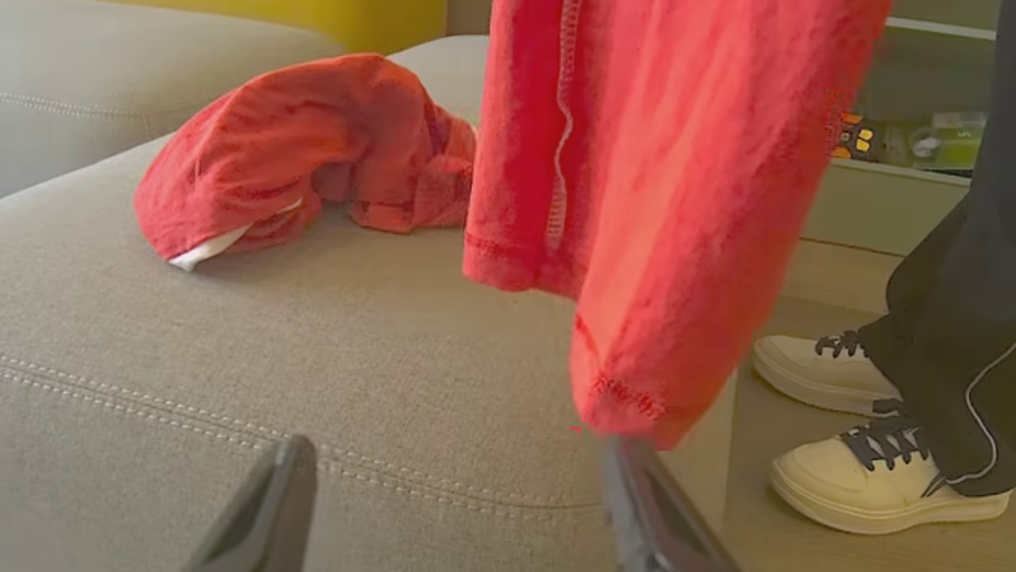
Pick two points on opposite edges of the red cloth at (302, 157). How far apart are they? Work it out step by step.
Physical span ≈ 9.0 cm
Edge pixels: (292, 66), (310, 223)
Apparent span = √((310 - 292)² + (223 - 66)²) = 158 px
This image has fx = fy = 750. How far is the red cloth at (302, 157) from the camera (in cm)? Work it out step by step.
Depth = focal length · physical span / apparent span = 750 · 9.0 / 158 = 42.7 cm
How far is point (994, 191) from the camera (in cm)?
64.1
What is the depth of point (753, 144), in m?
0.151
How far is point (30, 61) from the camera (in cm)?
88.1
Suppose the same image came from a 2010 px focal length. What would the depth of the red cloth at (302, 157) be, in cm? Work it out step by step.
Depth = focal length · physical span / apparent span = 2010 · 9.0 / 158 = 114.5 cm
